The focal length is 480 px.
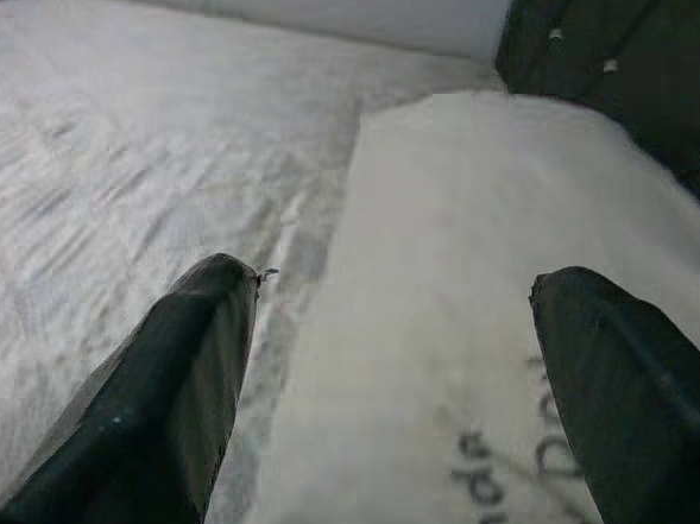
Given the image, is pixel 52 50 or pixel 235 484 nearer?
pixel 235 484

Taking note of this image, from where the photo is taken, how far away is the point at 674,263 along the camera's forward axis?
0.954 feet

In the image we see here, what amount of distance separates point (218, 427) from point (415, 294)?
0.22 m

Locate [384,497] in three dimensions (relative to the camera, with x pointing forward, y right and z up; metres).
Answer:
(0.226, 0.016, -0.110)

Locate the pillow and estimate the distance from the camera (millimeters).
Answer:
(475,324), 261 millimeters

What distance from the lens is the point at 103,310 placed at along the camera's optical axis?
0.43m

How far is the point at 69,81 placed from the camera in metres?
0.84

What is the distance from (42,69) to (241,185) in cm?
52.0

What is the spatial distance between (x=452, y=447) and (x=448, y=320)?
0.07 m

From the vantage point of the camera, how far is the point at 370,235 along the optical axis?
36.8 cm

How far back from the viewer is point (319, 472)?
242 mm

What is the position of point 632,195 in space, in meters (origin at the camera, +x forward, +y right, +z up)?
(0.352, 0.208, 0.049)

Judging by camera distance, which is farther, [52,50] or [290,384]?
[52,50]

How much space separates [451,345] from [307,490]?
103mm

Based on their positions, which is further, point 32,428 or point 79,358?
point 79,358

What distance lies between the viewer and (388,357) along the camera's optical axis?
264mm

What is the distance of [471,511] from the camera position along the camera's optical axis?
216mm

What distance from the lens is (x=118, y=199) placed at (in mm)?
569
